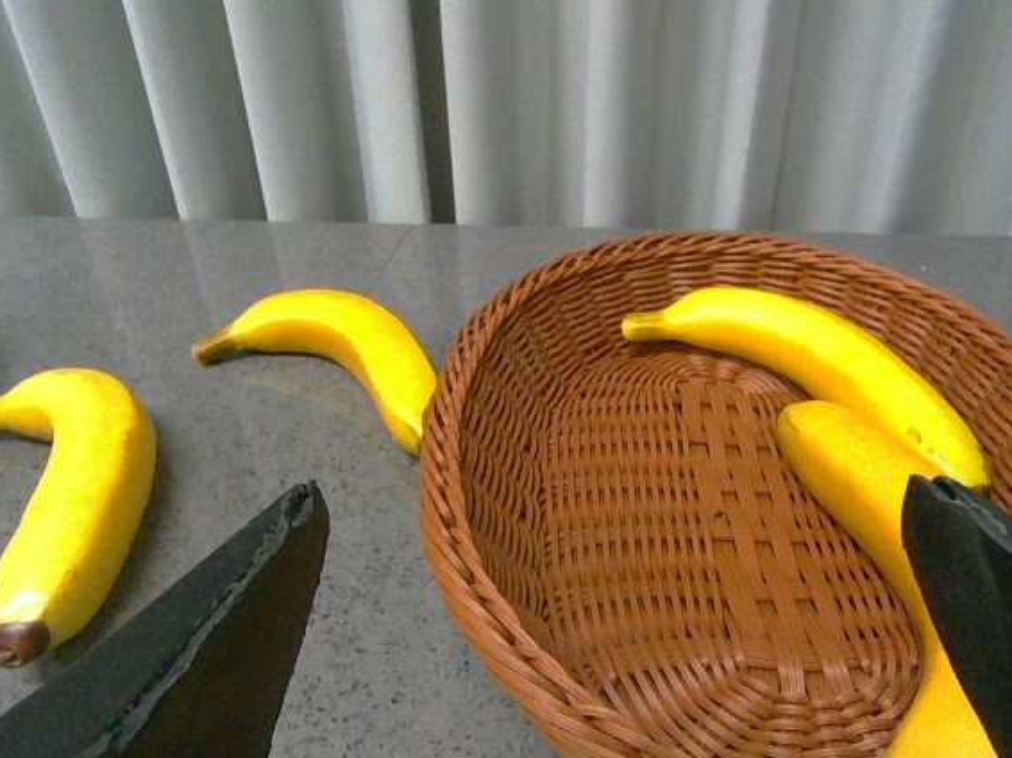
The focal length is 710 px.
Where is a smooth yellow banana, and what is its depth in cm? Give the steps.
Location: (782, 333)
Endpoints: (676, 302), (968, 428)
Size in pixels = sqrt((968 - 676)^2 + (428 - 302)^2) = 318 px
True size: about 15.3 cm
Depth = focal length * true size / size in pixels = 710 * 15.3 / 318 = 34.2 cm
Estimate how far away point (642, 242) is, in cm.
40.5
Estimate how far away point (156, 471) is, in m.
0.339
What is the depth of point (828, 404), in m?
0.314
